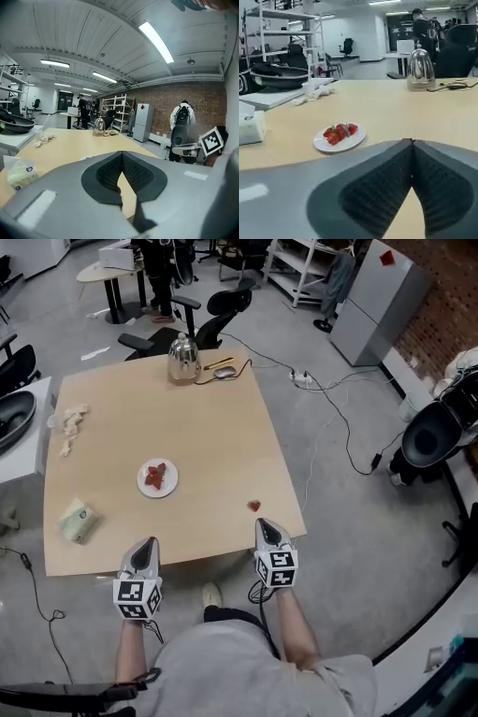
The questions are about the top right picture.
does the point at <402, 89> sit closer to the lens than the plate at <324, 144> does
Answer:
nope
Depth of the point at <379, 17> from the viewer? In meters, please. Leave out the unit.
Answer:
4.449
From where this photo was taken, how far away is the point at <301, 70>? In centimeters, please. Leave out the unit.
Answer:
125.8
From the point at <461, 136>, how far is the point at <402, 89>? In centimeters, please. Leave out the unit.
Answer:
51.2
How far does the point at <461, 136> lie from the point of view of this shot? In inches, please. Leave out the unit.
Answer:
15.3
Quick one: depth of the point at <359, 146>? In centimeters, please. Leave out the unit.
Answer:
46.7
